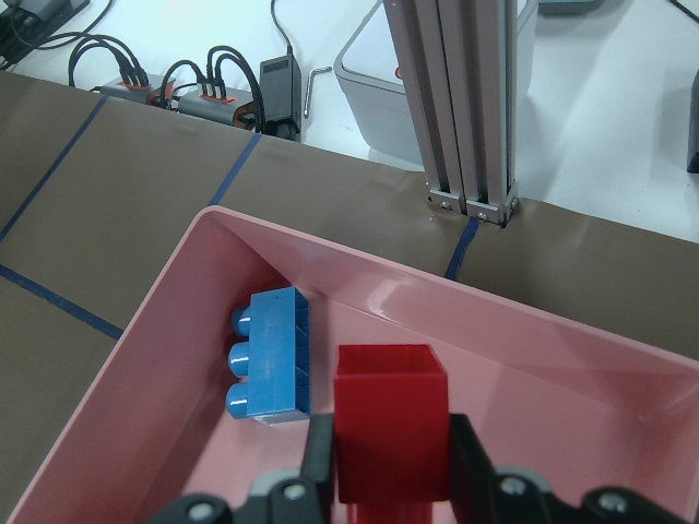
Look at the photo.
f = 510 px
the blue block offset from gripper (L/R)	Left 6.9 cm.
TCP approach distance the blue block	20.5 cm.
